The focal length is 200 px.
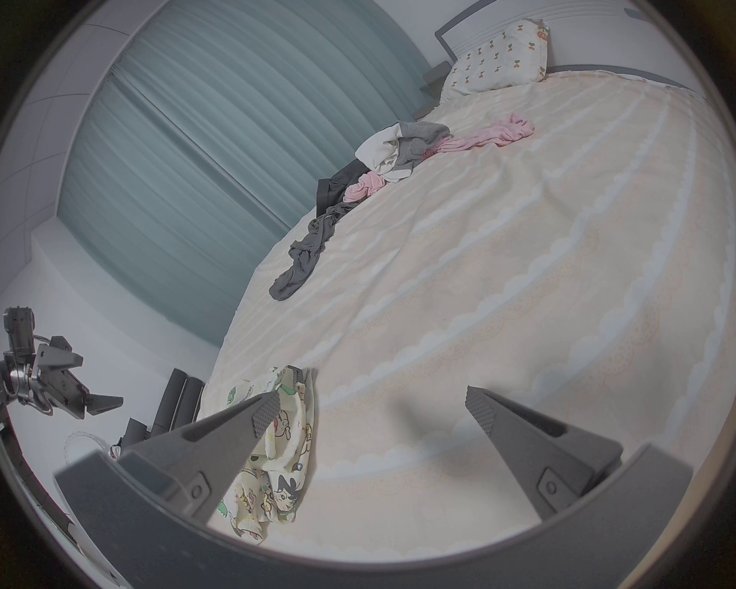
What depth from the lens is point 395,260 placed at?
0.261 m

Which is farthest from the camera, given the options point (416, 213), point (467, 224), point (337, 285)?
point (337, 285)

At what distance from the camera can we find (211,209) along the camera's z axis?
121.6cm

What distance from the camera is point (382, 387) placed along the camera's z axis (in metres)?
0.170

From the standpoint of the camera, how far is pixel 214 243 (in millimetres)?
1370

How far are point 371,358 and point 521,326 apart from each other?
5.45 inches

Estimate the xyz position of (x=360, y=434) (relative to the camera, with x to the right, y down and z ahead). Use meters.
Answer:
(-0.006, 0.121, 0.152)

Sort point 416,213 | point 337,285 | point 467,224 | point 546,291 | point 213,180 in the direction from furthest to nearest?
point 213,180
point 337,285
point 416,213
point 467,224
point 546,291

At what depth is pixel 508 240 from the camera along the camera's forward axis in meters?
0.166

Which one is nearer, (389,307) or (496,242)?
(496,242)

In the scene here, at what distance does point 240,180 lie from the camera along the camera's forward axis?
1.155 metres

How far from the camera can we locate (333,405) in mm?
191

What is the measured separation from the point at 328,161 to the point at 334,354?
1468 millimetres

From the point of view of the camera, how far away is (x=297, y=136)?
3.612ft

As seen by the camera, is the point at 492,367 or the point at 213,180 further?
the point at 213,180

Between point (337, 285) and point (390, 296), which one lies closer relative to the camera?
point (390, 296)

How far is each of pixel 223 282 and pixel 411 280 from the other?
1.933 meters

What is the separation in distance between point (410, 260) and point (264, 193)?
4.839 ft

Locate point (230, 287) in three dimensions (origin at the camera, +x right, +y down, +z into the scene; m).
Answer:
(-1.268, -0.077, 1.628)

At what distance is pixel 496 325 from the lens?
0.135 meters

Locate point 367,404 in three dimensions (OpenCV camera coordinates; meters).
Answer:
(0.000, 0.100, 0.168)

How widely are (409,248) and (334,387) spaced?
0.193 meters

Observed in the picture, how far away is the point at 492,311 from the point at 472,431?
91 millimetres
